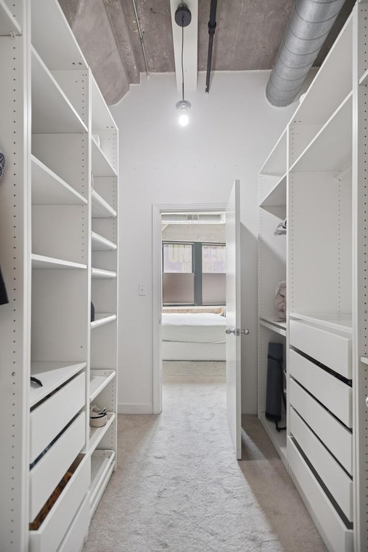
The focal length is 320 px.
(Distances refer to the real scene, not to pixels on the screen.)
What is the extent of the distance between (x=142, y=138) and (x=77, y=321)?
2111 millimetres

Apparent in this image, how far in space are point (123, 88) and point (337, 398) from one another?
2958 mm

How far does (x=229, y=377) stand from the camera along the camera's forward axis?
104 inches

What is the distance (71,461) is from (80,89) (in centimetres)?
169

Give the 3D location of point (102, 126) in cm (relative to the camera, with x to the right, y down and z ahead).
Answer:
(-54, -100, 215)

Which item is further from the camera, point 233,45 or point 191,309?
point 191,309

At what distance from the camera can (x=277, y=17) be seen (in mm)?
2285

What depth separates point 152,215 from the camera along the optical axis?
2979 mm

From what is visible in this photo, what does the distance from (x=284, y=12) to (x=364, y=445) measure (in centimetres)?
267

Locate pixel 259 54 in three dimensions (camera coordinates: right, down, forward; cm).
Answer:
(63, -186, 270)

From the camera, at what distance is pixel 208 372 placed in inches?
164

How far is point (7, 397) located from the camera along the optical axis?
3.10 feet

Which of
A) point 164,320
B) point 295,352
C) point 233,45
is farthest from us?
point 164,320

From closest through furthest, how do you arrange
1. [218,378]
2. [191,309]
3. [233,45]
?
[233,45]
[218,378]
[191,309]

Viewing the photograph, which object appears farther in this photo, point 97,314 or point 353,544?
point 97,314

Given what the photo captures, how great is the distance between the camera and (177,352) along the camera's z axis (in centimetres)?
454

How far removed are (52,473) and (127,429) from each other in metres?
1.57

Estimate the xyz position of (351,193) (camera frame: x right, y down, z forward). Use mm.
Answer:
(995, -493, 1921)

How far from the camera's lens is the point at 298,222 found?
6.57 ft

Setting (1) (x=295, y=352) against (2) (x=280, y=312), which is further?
(2) (x=280, y=312)

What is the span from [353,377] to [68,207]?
1414 millimetres

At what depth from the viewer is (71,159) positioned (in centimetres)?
156

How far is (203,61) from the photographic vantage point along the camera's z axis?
2814mm
